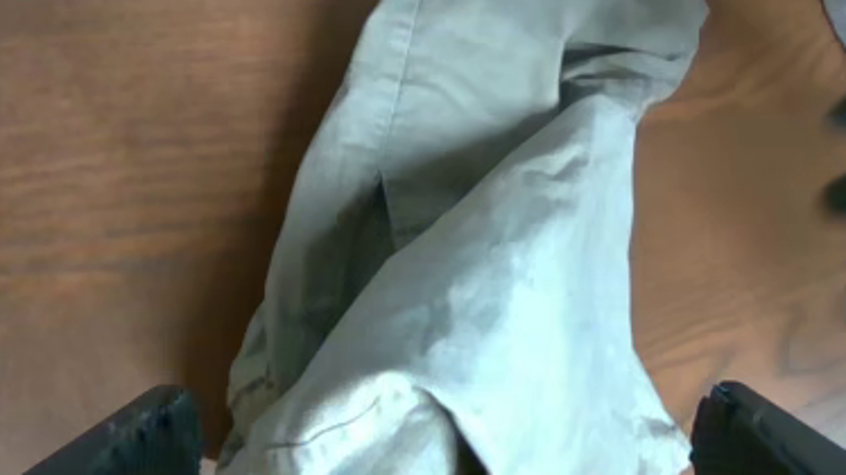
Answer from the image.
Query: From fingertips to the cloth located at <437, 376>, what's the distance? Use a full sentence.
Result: The separation between the fingertips and the cloth located at <437, 376> measures 21.5 centimeters.
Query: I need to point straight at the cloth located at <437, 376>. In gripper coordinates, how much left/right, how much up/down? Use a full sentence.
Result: To center the cloth located at <437, 376> on the tool axis, the gripper moves 0.5 centimeters to the left and 14.1 centimeters down.
